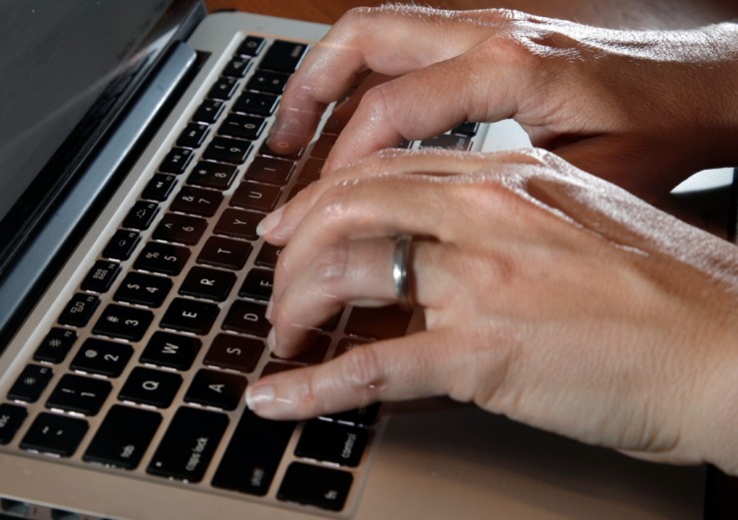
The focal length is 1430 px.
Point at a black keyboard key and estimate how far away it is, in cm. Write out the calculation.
Pixel: (253, 454)
Edge pixels: (231, 490), (274, 421)
Size in pixels = √((274 - 231)² + (490 - 421)²) = 81 px
Real size ≈ 2.3 cm
Depth = focal length × real size / size in pixels = 1430 × 2.3 / 81 = 40.6 cm
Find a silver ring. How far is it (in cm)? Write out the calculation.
Pixel: (403, 271)
Edge pixels: (401, 235), (405, 309)
Size in pixels = √((405 - 401)² + (309 - 235)²) = 74 px
Real size ≈ 2.1 cm
Depth = focal length × real size / size in pixels = 1430 × 2.1 / 74 = 40.6 cm
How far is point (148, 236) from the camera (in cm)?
48.7
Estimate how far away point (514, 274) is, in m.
0.40
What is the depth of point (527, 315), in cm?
39.6
